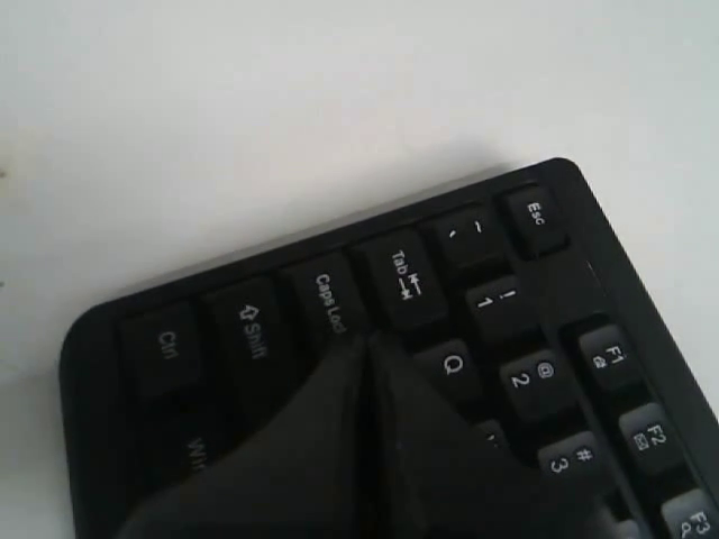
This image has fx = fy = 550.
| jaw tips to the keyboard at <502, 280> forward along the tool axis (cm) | 2.2 |
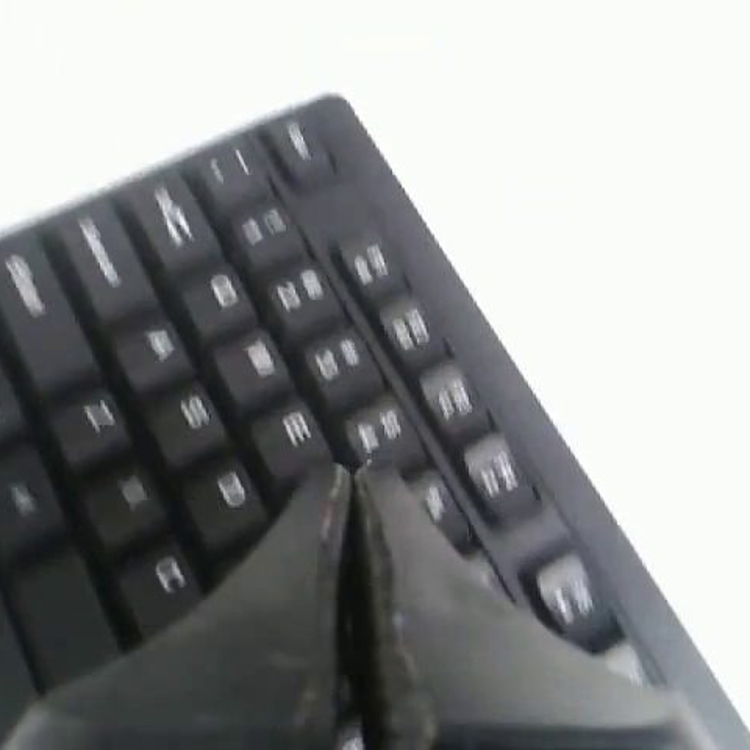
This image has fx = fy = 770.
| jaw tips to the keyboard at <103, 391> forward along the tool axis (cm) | 6.0 |
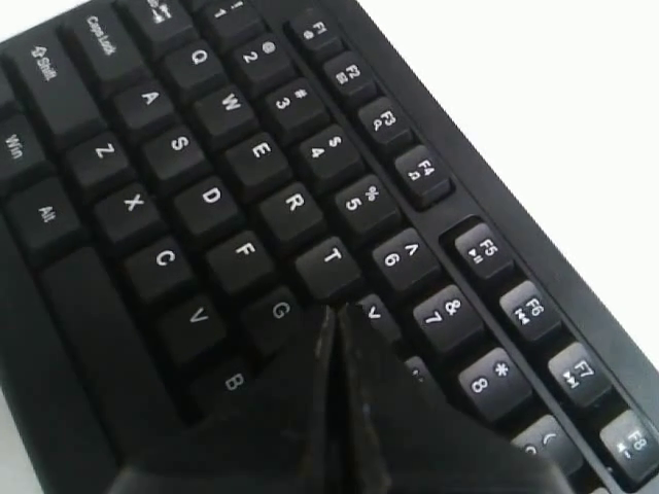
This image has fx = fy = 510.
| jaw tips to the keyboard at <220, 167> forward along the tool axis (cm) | 4.2 |
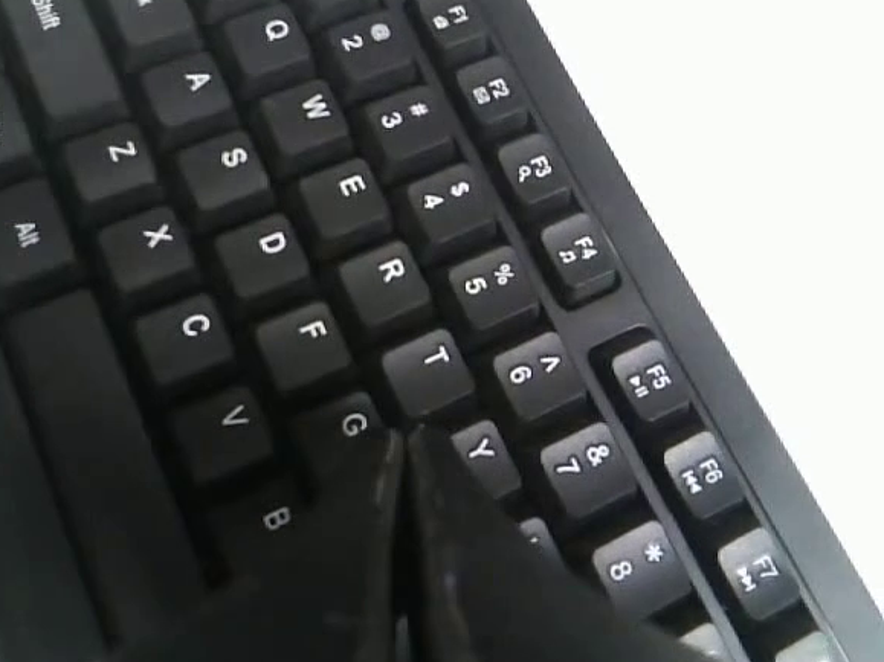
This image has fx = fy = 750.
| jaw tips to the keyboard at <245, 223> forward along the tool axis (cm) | 4.1 |
